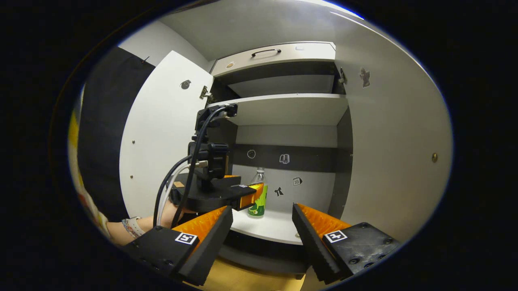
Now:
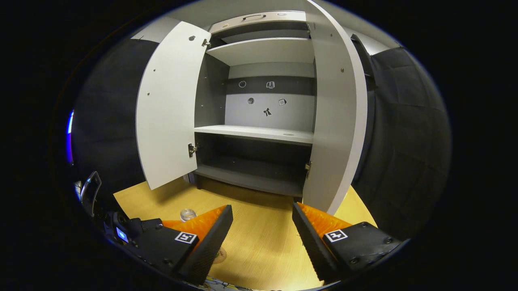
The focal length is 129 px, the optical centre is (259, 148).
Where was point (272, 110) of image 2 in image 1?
[284, 190]
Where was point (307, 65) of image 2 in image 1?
[330, 129]
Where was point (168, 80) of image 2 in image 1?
[153, 156]
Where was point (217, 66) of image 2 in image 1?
[221, 125]
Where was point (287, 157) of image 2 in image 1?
hidden
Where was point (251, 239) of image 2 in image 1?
out of view
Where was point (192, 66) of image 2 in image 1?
[186, 133]
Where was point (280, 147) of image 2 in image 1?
hidden
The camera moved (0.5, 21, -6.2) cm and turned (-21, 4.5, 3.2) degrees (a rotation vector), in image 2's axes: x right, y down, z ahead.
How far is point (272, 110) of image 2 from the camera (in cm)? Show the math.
In image 1: (284, 190)
Lens distortion: too large to triangulate
Depth ≈ 60.8 cm
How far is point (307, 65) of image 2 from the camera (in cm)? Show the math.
In image 1: (330, 129)
Lens distortion: too large to triangulate
Depth ≈ 49.2 cm
